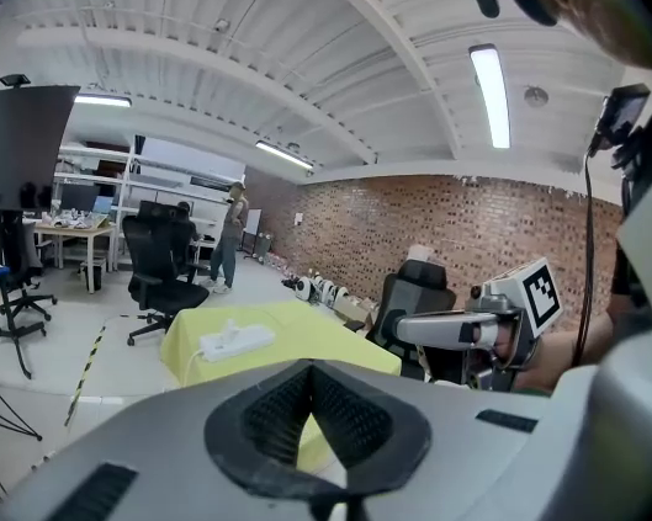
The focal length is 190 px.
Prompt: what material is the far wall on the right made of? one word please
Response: brick

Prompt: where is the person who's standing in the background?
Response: next to the white shelves

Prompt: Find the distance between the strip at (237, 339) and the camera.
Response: 47 cm

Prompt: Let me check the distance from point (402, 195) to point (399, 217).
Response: 36 cm

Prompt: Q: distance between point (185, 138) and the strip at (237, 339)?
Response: 392 cm

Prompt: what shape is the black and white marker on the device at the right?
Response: it's a square with a blocky pattern inside.

